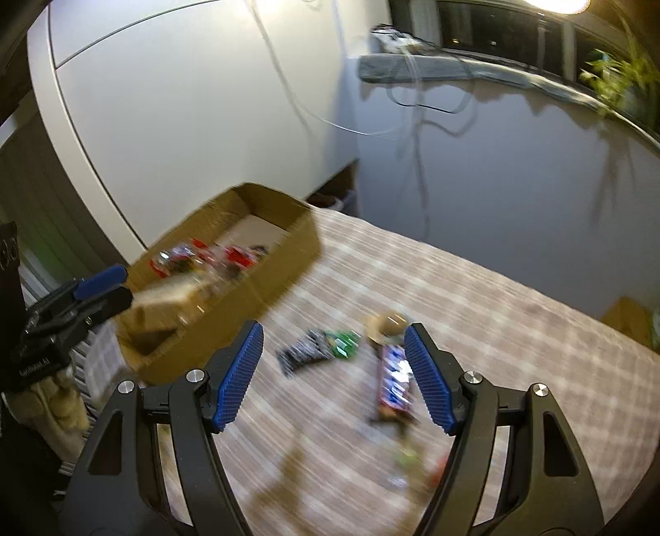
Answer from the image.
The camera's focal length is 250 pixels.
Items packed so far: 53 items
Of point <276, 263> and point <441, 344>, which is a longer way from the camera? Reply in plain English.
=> It's point <276, 263>.
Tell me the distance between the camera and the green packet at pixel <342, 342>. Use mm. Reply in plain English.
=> Looks like 223 millimetres.
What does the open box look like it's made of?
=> It looks like it's made of brown cardboard.
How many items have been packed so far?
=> 53 items
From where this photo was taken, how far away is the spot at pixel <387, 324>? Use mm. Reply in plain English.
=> Estimated at 216 millimetres.
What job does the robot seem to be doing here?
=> Sorting or packing small wrapped items
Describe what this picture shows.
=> A black gripper with blue pads reaches over a checked cloth with small wrapped items on it, next to an open box and another robot arm on the left.
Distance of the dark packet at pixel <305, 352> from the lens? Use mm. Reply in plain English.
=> Its depth is about 216 millimetres.
